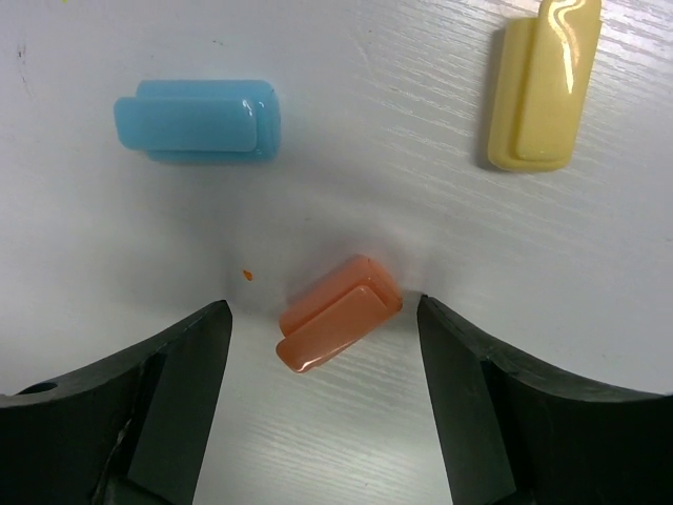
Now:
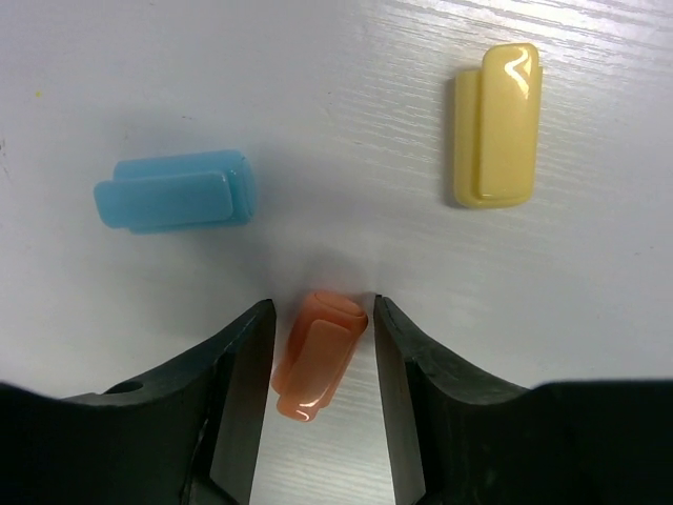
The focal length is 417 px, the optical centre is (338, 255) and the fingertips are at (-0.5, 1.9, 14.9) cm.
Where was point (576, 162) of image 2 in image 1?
[618, 134]
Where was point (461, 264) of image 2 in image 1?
[484, 231]
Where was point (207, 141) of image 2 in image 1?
[236, 70]
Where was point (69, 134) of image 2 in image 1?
[93, 46]
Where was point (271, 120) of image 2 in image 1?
[306, 55]
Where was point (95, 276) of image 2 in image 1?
[107, 201]
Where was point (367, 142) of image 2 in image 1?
[403, 90]
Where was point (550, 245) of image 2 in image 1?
[579, 220]
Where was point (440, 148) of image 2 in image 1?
[478, 104]
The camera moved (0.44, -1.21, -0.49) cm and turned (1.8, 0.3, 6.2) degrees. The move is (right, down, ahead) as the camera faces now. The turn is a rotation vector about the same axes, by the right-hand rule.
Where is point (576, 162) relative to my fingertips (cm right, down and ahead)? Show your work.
Same point in image 1: (618, 134)
Lens distortion: small
Corrected for the turn = (618, 134) rotated by (-1.8, -0.3, -6.2) degrees = (598, 120)
Disparity in y = 120 - 162 = -42 px
Pixels from centre = 120 - 255 = -135 px
Depth = (focal length * move down - pixels from centre * move ahead) / disparity = (417 * (-1.21) - (-135) * (-0.49)) / (-42) = (-504.57 - 66.15) / (-42) = -570.72 / (-42) = 13.6 cm
Right of the camera ~ 7.9 cm
Down from the camera ~ -3.1 cm
Offset = (right, down, depth) - fingertips = (7.9, -3.1, 13.6) - (-0.5, 1.9, 14.9) = (8.4, -5.0, -1.3) cm
Between the fingers? no
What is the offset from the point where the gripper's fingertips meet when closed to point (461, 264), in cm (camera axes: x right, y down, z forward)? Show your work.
Same point in image 1: (484, 231)
Lens distortion: small
Corrected for the turn = (484, 231) rotated by (-1.8, -0.3, -6.2) degrees = (479, 229)
Disparity in y = 229 - 264 = -35 px
Pixels from centre = 229 - 255 = -26 px
Depth = (focal length * move down - pixels from centre * move ahead) / disparity = (417 * (-1.21) - (-26) * (-0.49)) / (-35) = (-504.57 - 12.74) / (-35) = -517.31 / (-35) = 14.8 cm
Right of the camera = (x - centre x) * depth / focal length = (461 - 338) * 14.8 / 417 = 4.4 cm
Down from the camera = (y - centre y) * depth / focal length = (264 - 255) * 14.8 / 417 = 0.3 cm
Offset = (right, down, depth) - fingertips = (4.4, 0.3, 14.8) - (-0.5, 1.9, 14.9) = (4.9, -1.6, -0.1) cm
Between the fingers? maybe
